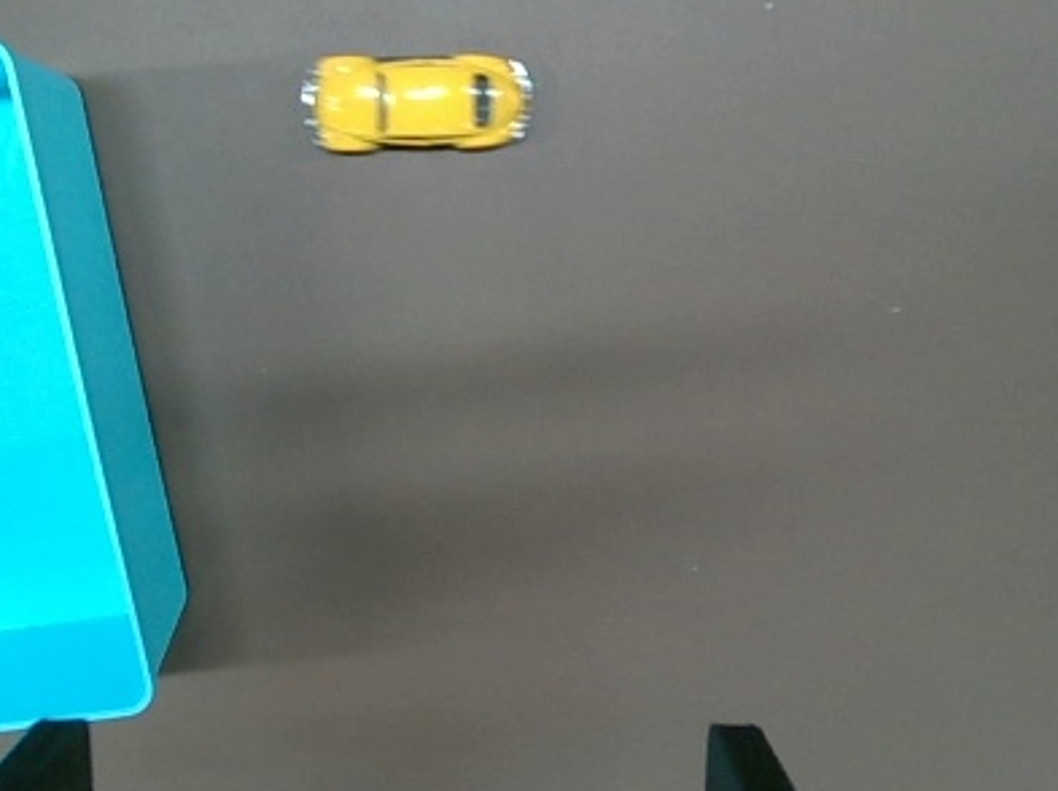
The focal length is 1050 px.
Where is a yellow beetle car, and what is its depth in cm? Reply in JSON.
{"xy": [469, 100], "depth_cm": 53.0}
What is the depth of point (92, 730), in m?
0.610
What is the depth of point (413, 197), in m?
0.550
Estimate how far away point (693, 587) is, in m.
0.591
